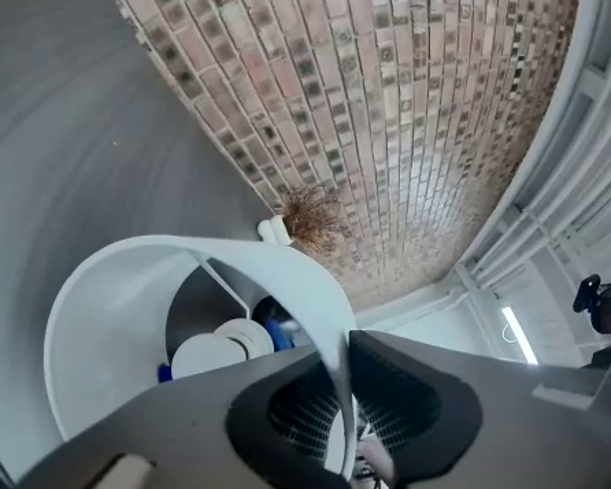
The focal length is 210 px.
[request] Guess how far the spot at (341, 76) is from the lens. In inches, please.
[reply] Estimated at 19.3 inches.
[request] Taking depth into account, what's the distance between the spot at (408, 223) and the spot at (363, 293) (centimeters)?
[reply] Just about 145.7 centimeters.
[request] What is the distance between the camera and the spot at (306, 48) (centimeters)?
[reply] 41.6 centimeters.
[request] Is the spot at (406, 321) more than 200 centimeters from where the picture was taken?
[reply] Yes
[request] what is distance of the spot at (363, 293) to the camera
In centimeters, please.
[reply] It's about 253.8 centimeters away.
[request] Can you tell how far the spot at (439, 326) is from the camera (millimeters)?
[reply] The depth is 2881 millimeters.
